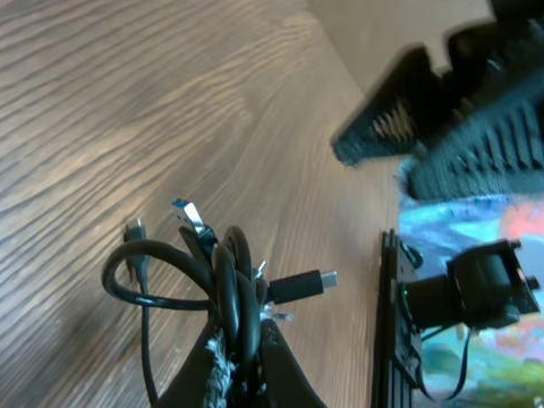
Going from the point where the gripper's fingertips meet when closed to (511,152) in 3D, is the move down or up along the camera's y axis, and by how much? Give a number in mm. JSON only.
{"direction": "up", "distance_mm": 54}

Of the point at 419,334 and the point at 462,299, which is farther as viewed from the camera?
the point at 419,334

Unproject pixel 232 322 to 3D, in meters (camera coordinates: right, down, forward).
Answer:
(-0.009, 0.027, 0.082)

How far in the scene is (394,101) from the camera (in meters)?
0.212

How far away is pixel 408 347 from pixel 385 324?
35mm

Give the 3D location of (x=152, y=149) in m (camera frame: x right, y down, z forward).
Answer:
(-0.092, -0.042, 0.279)

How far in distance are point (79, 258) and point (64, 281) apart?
0.016m

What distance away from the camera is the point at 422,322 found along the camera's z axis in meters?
0.464

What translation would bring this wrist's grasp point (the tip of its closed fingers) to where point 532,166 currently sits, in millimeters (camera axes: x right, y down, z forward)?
(107, -49, 53)

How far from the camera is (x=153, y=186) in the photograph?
26.6 centimetres

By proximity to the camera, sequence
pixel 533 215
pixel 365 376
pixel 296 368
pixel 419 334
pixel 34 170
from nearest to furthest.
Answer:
pixel 296 368 → pixel 34 170 → pixel 365 376 → pixel 419 334 → pixel 533 215

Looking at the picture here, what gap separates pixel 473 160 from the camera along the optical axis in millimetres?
145

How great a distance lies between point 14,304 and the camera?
6.58 inches

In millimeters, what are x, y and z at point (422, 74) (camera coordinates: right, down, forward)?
(84, -73, 212)

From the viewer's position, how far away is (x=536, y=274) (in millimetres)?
395

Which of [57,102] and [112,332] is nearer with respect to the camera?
[112,332]

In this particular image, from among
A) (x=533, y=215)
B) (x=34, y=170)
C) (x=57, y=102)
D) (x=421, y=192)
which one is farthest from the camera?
(x=533, y=215)

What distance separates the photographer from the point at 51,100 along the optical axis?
224 millimetres

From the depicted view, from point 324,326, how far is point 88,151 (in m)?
0.275

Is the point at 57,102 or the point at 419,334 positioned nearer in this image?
the point at 57,102

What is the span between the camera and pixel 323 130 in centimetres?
59.2

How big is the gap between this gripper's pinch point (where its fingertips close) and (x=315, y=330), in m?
0.286

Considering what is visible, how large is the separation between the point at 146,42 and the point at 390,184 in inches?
23.38

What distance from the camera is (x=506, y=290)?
1.313 feet

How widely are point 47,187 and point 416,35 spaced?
0.820m

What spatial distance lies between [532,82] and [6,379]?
24.1 centimetres

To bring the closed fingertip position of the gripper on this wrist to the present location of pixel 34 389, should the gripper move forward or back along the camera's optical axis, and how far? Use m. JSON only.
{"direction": "forward", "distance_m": 0.066}
